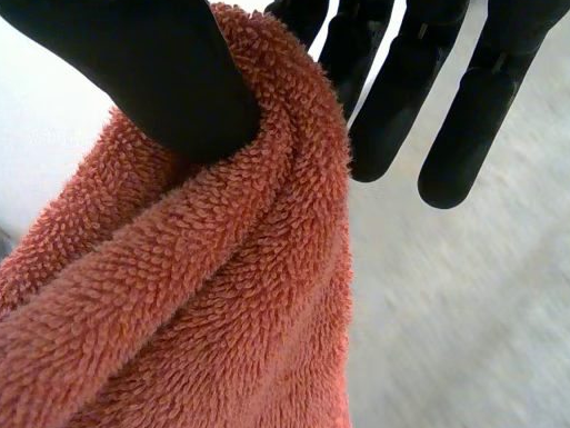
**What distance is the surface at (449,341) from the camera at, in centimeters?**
66.5 centimeters or so.

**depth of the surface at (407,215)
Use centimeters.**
About 83.6 centimeters.

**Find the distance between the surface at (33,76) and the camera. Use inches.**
I'd say 26.4 inches.

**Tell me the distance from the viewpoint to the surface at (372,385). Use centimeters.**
About 68.0 centimeters.

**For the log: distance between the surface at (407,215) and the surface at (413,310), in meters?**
About 0.197 meters, straight-line.

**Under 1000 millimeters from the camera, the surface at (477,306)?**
yes

